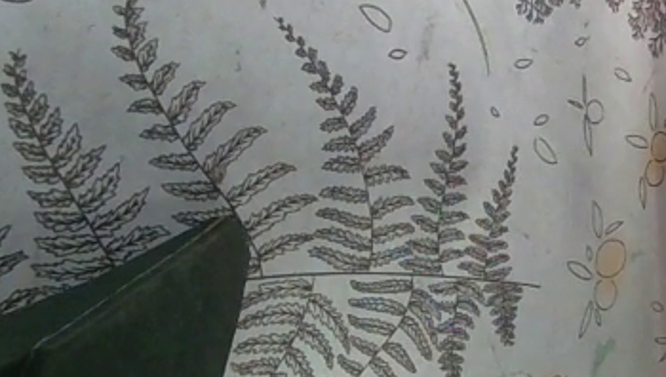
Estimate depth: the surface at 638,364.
The surface at 638,364 sits about 231 mm away.
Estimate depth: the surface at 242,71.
The surface at 242,71 sits about 158 mm away.
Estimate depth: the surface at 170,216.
The surface at 170,216 sits about 155 mm away.
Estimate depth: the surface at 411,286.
The surface at 411,286 sits about 184 mm away.
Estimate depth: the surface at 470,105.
The surface at 470,105 sits about 187 mm away.
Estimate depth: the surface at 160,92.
The surface at 160,92 sits about 151 mm away.
